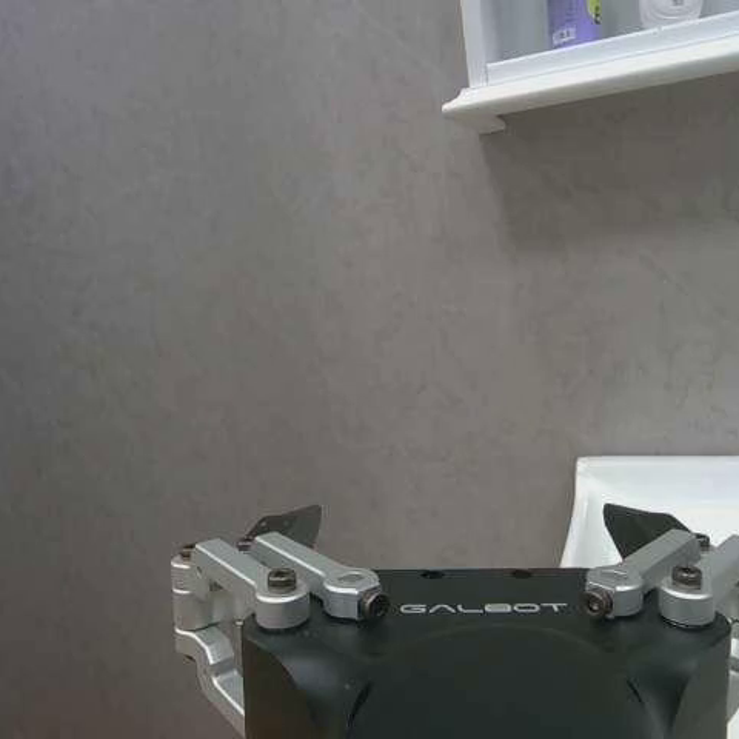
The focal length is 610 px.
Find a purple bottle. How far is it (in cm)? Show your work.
Position in the image: (564, 30)
Edge pixels: (548, 24), (601, 24)
Span in pixels = 601 - 548 = 53 px
Physical span: about 4.5 cm
Depth = focal length * physical span / span in pixels = 610 * 4.5 / 53 = 51.8 cm
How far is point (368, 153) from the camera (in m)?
0.680
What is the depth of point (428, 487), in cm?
76.6
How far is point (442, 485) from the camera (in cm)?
75.9
